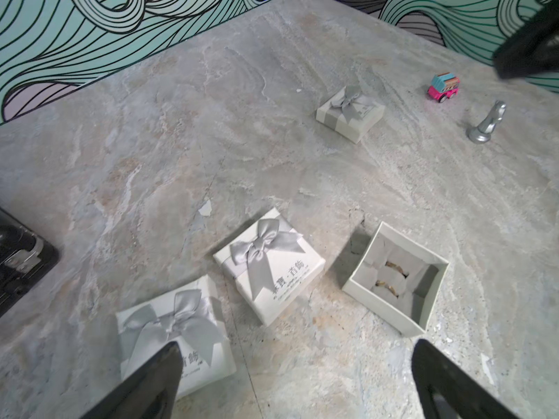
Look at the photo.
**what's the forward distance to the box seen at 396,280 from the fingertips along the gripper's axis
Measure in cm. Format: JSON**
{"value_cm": 11.7}

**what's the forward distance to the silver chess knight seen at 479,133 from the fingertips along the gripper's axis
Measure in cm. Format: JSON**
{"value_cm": 29.5}

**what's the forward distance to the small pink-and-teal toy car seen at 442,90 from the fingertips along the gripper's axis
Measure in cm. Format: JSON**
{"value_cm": 35.9}

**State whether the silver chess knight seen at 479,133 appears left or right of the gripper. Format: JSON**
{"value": "right"}

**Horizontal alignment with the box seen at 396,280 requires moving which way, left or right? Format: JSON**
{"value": "right"}

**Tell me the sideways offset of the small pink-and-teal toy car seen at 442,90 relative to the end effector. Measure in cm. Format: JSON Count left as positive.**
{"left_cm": -23.4}

